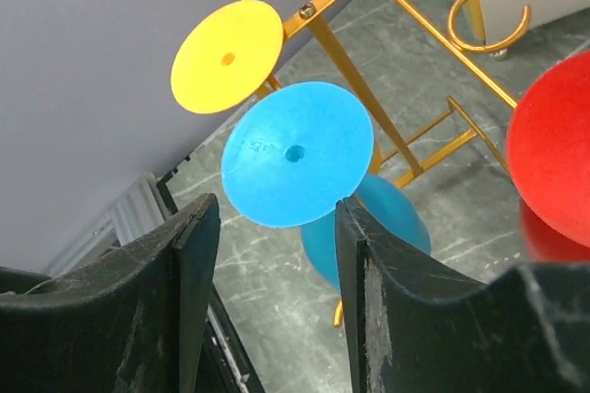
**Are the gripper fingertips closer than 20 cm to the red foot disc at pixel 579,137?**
yes

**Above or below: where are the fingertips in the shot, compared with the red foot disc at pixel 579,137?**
below

